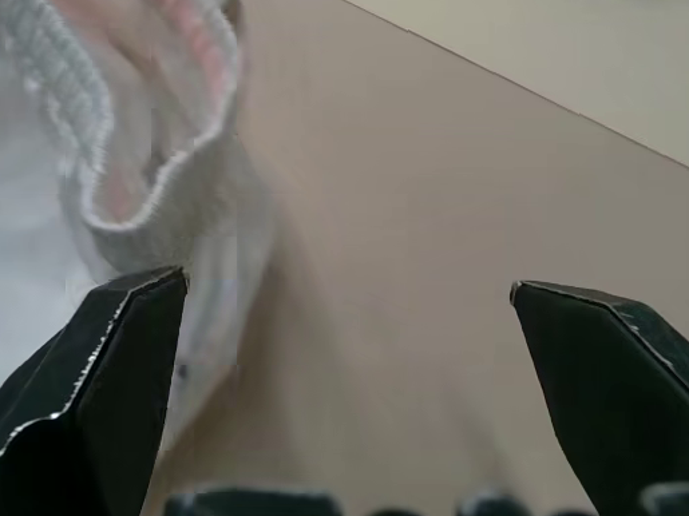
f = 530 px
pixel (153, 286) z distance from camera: 81 millimeters
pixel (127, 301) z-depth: 72 millimeters
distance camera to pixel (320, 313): 224 millimeters
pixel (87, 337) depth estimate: 65 millimeters
